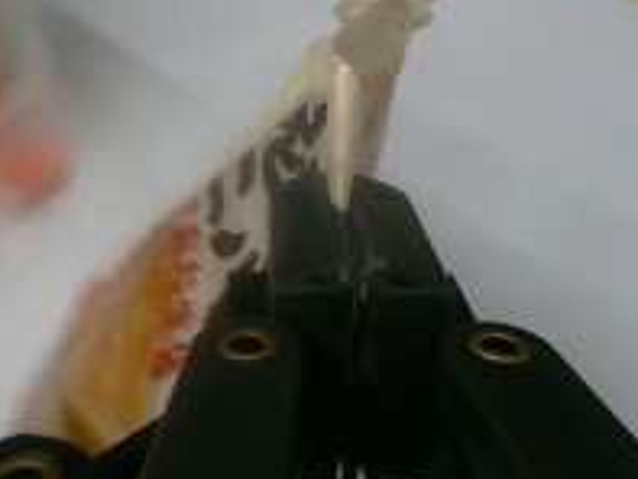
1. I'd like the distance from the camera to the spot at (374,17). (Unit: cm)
11.9 centimetres
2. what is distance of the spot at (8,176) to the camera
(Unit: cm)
22.7 centimetres
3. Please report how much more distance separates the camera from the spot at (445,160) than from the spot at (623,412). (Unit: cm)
5.5 centimetres
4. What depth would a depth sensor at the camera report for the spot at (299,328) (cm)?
8.2 centimetres
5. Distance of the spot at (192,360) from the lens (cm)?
7.1 centimetres
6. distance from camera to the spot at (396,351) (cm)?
8.1 centimetres
